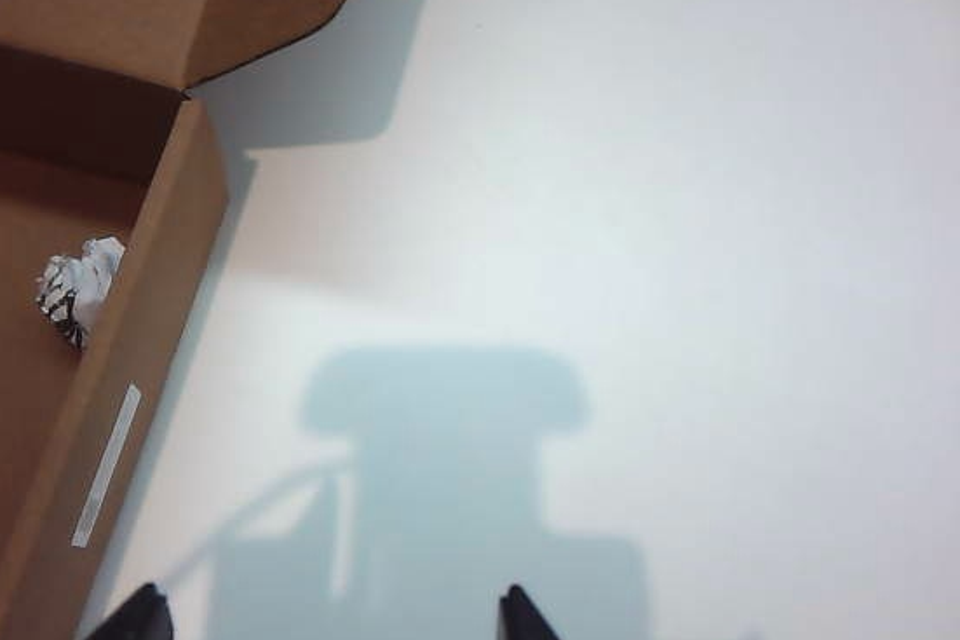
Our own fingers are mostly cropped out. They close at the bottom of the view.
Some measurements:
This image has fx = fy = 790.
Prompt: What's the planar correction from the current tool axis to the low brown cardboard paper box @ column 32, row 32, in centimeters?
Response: To line the gripper up with the low brown cardboard paper box @ column 32, row 32 in its own frame, it should move 9.8 centimeters to the left and 3.2 centimeters up.

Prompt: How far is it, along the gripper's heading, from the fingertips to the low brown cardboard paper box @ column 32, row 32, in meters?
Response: The low brown cardboard paper box @ column 32, row 32 is 0.159 meters ahead.

